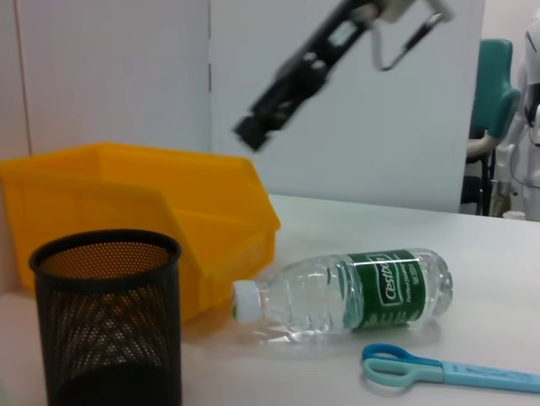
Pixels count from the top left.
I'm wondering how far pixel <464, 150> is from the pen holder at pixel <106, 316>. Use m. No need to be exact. It's about 0.63 metres.
